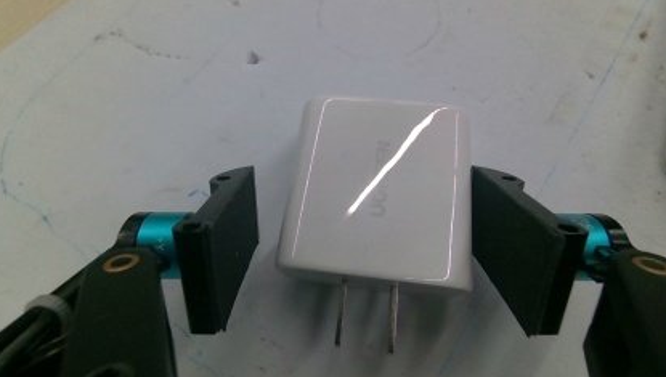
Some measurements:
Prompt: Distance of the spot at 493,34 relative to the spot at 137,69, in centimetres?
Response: 14.2 cm

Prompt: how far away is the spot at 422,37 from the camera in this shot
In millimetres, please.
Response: 137 mm

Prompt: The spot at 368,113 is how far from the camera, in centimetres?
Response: 9.7 cm

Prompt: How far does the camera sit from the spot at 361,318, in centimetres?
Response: 9.9 cm

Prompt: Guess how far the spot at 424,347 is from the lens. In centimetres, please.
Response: 9.6 cm

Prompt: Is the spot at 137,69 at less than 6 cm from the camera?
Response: no

